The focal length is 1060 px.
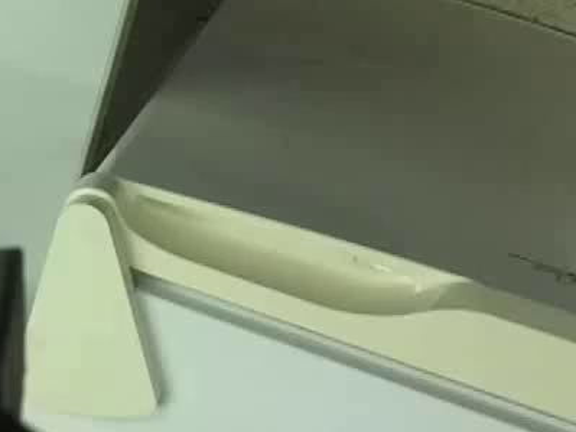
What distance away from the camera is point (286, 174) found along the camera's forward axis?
22.08 inches

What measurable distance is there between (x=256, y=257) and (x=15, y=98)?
195 mm

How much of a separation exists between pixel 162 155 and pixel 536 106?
0.43m

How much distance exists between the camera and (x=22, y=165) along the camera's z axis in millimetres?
609

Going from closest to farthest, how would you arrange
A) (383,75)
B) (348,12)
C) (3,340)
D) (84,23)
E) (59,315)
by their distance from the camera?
(3,340), (59,315), (84,23), (383,75), (348,12)

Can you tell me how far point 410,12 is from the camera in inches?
45.40

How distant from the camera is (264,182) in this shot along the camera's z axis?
537 mm

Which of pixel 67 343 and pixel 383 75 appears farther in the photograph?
pixel 383 75

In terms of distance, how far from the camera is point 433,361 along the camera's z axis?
48.4cm

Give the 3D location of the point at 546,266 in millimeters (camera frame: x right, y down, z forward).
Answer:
(121, 24, 535)

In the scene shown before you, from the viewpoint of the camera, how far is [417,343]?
0.48 meters

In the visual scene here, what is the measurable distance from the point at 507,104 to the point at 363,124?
0.657ft

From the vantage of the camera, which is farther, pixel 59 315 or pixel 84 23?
pixel 84 23

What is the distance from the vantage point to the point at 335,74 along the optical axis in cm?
80.3

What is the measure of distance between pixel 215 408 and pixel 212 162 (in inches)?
5.11

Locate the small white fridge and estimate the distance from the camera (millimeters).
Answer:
[275, 418], 495 millimeters

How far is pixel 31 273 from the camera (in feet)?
2.06

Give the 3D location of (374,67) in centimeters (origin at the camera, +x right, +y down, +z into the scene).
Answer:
(6.7, -11.8, 85.7)
